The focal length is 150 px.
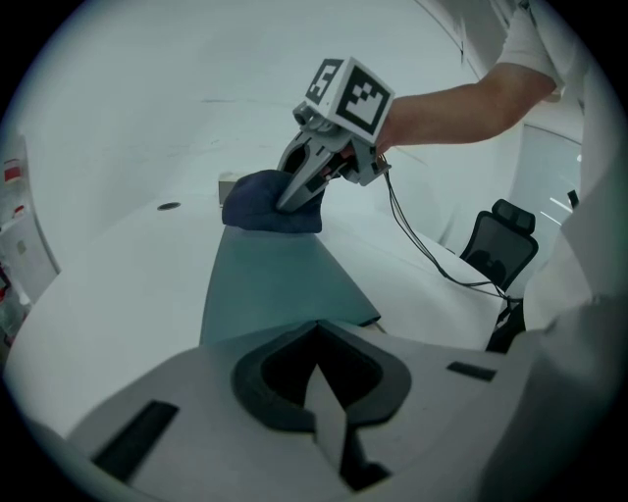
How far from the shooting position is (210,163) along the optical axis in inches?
14.24

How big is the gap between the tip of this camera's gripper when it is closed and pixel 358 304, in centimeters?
4.6

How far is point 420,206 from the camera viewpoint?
0.782 m

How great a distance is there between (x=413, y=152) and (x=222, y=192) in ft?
2.746

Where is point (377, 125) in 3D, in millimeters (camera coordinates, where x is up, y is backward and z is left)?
(132, -122, -65)

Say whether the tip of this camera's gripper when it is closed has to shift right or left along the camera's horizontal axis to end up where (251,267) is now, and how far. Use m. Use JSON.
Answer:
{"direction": "left", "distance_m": 0.077}

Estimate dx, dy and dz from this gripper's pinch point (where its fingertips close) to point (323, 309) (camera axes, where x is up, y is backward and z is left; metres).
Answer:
(-0.001, -0.021, 0.001)

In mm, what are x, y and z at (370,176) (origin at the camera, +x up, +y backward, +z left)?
(111, -205, -83)

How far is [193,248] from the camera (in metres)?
0.175

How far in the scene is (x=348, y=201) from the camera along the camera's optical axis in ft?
1.967

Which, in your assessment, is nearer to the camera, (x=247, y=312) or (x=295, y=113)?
(x=247, y=312)

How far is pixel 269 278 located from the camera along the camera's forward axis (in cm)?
14.4

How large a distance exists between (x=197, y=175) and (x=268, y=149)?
0.240 meters

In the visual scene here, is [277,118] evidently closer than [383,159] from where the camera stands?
No

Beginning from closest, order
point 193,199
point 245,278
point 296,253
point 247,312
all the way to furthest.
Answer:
point 247,312, point 245,278, point 296,253, point 193,199

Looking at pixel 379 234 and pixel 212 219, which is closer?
pixel 212 219

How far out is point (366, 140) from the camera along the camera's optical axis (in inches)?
5.15

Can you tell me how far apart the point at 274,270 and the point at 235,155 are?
0.439 m

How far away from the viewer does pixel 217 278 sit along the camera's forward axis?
133mm

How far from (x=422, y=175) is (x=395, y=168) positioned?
0.753 ft

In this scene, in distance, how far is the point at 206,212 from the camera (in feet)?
0.961

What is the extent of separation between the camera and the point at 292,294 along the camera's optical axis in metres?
0.136

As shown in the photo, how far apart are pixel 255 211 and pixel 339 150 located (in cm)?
12.1

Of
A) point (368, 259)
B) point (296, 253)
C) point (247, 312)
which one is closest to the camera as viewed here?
point (247, 312)

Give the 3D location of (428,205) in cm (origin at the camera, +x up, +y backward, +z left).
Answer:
(29.0, -80.5, -73.0)

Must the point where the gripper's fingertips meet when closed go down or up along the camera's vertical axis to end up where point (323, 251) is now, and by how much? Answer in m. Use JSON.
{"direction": "up", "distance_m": 0.051}

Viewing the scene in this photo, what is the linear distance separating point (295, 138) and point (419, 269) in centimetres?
30.5
